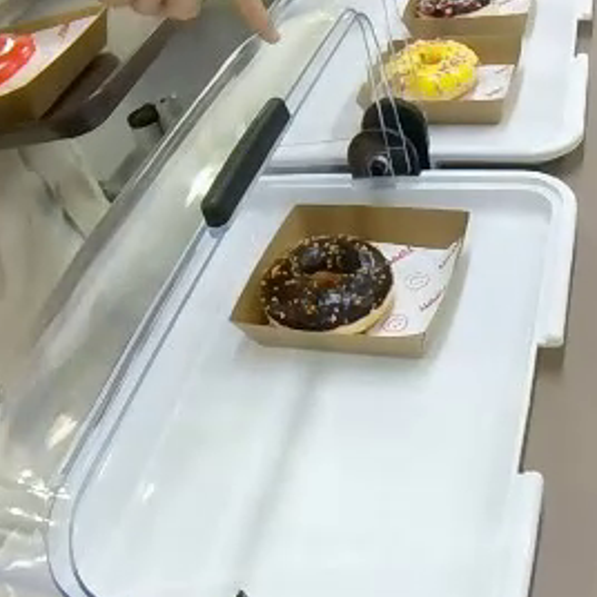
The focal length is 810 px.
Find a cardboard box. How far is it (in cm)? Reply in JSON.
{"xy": [426, 228], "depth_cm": 59.9}
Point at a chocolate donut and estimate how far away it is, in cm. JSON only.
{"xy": [328, 284], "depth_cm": 55.4}
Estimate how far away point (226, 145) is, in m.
0.402
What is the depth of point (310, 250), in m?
0.572
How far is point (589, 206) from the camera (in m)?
0.621
